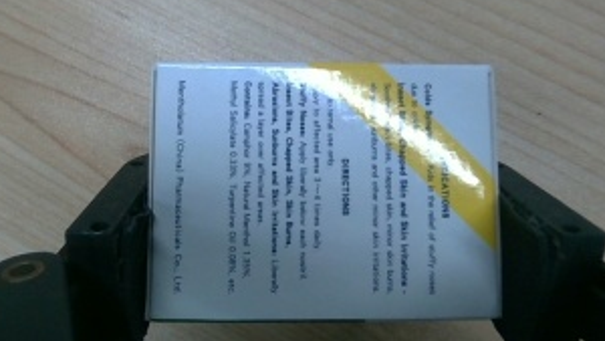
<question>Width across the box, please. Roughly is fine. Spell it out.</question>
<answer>Fifty-five millimetres.</answer>
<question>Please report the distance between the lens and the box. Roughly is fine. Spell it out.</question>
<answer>Sixty-eight millimetres.</answer>
